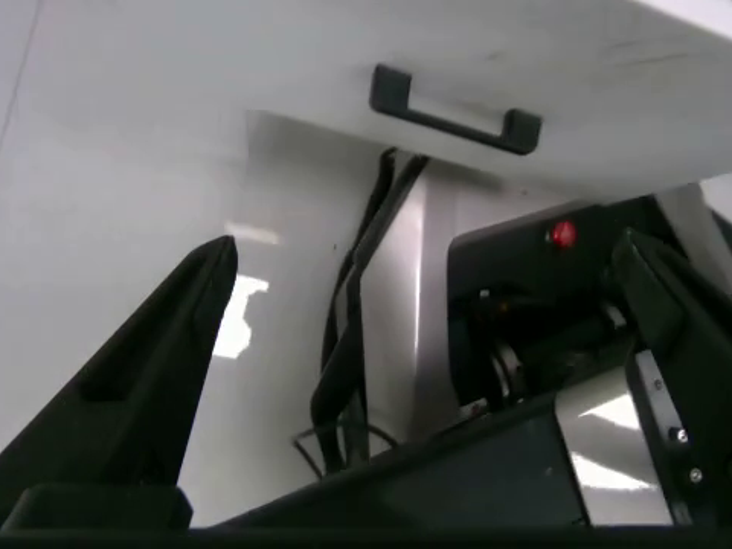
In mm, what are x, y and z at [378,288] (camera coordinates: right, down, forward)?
(15, 16, 509)

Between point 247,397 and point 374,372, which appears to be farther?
point 247,397

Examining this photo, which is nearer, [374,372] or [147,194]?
[374,372]

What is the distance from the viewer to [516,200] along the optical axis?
527 mm

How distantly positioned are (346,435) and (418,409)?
0.272 feet

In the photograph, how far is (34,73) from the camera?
60.5cm

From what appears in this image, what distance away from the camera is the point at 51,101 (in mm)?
608

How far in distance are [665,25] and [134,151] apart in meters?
0.599

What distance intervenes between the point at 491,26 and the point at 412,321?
331mm

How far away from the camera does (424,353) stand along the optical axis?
49.6cm

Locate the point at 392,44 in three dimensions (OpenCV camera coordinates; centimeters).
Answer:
(1.4, -11.1, 23.9)

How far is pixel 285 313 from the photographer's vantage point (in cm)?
67.7

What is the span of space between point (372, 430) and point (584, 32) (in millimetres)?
395

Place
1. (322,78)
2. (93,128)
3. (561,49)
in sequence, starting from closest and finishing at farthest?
(561,49)
(322,78)
(93,128)

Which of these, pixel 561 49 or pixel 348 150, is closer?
pixel 561 49

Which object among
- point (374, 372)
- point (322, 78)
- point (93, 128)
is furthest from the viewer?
point (93, 128)

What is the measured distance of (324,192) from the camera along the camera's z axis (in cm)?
67.0

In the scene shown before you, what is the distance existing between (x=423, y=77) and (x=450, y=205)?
0.256 metres

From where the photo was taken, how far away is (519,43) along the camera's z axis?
0.216 meters

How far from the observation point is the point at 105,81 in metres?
0.619

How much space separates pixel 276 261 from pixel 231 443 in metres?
0.255

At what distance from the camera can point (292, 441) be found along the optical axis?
0.697 metres

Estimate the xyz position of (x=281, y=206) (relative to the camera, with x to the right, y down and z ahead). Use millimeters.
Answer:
(-110, -89, 661)
